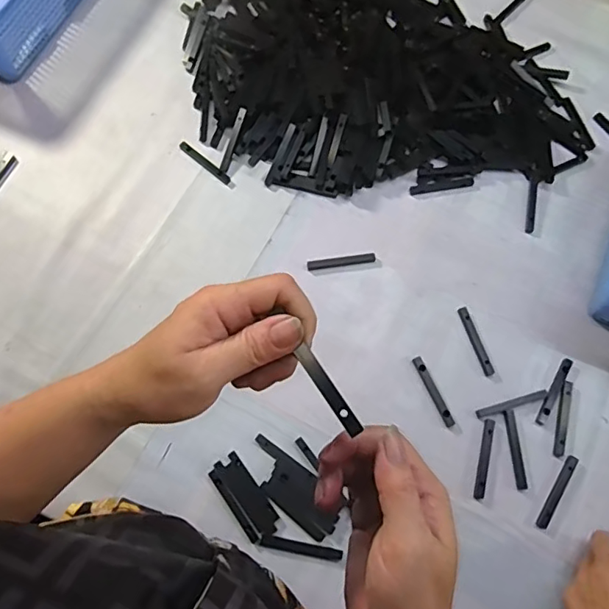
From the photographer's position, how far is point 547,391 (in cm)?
53.4

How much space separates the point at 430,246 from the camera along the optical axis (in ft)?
1.936

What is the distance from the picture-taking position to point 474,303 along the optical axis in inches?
22.39

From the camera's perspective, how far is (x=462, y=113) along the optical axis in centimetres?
62.9

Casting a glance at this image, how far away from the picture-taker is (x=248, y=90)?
0.627 m

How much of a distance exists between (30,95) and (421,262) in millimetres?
529

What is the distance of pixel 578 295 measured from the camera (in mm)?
576

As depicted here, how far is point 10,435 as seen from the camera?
10.73 inches

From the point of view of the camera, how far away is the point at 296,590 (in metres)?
0.462

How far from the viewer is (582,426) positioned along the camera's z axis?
527mm

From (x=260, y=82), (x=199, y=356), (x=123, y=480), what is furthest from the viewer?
(x=260, y=82)

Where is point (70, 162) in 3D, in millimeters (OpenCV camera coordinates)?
(-282, -171, 623)

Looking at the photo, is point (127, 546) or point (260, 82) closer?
point (127, 546)

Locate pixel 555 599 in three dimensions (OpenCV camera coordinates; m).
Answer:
(0.229, 0.269, 0.472)

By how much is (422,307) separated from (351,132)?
0.217 metres

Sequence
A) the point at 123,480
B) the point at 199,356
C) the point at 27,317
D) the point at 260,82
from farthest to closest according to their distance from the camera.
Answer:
the point at 260,82 > the point at 27,317 > the point at 123,480 > the point at 199,356

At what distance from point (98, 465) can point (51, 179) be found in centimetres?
34.1

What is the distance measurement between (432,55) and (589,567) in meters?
0.577

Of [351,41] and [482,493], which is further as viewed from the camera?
[351,41]

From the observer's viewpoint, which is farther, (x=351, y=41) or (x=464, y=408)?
(x=351, y=41)

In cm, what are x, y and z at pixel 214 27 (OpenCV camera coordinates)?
(-11.8, -36.1, 67.5)

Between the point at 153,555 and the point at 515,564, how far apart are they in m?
0.371

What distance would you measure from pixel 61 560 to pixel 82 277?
15.13 inches
